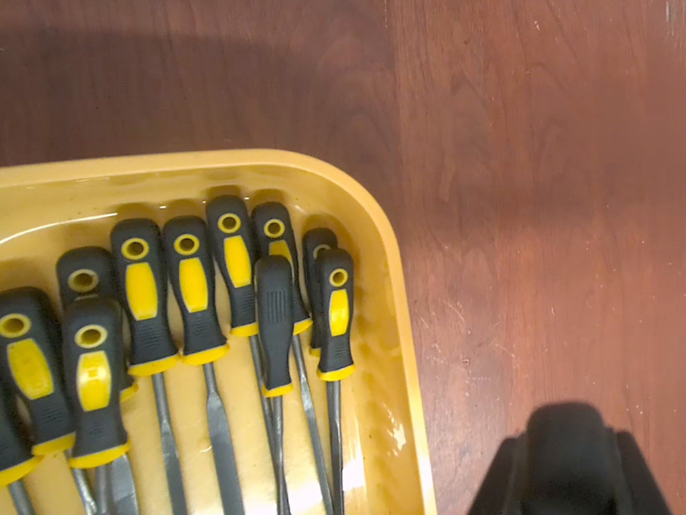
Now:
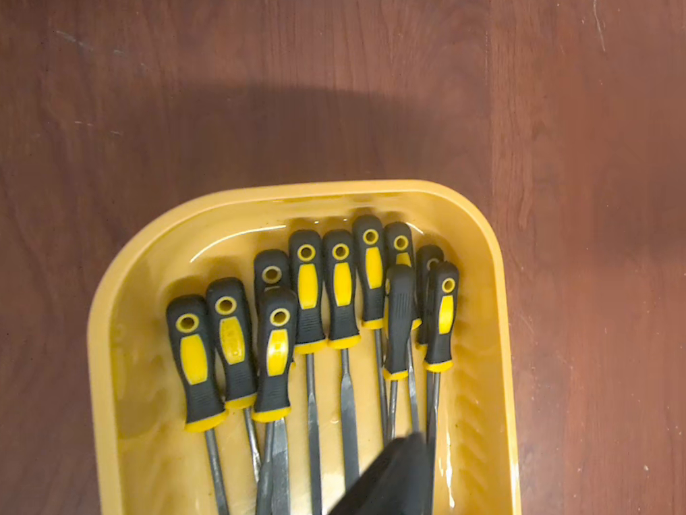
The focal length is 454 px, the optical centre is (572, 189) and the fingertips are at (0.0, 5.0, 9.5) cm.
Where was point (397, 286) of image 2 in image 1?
[266, 283]
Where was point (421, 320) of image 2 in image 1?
[312, 321]
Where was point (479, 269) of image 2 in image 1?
[375, 259]
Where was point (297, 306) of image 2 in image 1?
[125, 318]
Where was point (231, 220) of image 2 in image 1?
[22, 210]
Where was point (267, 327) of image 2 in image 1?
[74, 349]
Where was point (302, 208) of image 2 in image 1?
[134, 190]
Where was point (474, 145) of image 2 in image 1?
[375, 103]
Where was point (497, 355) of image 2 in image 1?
[399, 359]
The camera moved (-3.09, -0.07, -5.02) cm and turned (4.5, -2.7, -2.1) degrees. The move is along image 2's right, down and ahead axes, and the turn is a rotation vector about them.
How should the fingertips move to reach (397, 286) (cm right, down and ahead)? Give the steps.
Match in image 1: (266, 283)
Lens distortion: small
Without the rotation = (266, 283) rotated by (-4.5, 2.7, 2.1) degrees = (287, 307)
Parallax in x = 287 - 397 = -110 px
Pixels from centre = 287 - 572 = -285 px
Depth = (focal length · move right - pixels from centre · move ahead) / parallax = (454 · (-3.09) - (-285) · (-5.02)) / (-110) = (-1402.86 - 1430.7) / (-110) = -2833.56 / (-110) = 25.8 cm
Right of the camera ≈ -9.9 cm
Down from the camera ≈ 5.1 cm
Offset = (right, down, depth) - fingertips = (-9.9, 5.1, 25.8) - (0.0, 5.0, 9.5) = (-9.9, 0.1, 16.3) cm
Between the fingers? no
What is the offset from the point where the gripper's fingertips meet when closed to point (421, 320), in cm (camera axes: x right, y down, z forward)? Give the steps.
Match in image 1: (312, 321)
Lens distortion: small
Without the rotation = (312, 321) rotated by (-4.5, 2.7, 2.1) degrees = (328, 347)
Parallax in x = 328 - 421 = -93 px
Pixels from centre = 328 - 572 = -244 px
Depth = (focal length · move right - pixels from centre · move ahead) / parallax = (454 · (-3.09) - (-244) · (-5.02)) / (-93) = (-1402.86 - 1224.88) / (-93) = -2627.74 / (-93) = 28.3 cm
Right of the camera ≈ -9.3 cm
Down from the camera ≈ 7.6 cm
Offset = (right, down, depth) - fingertips = (-9.3, 7.6, 28.3) - (0.0, 5.0, 9.5) = (-9.3, 2.6, 18.8) cm
Between the fingers? no
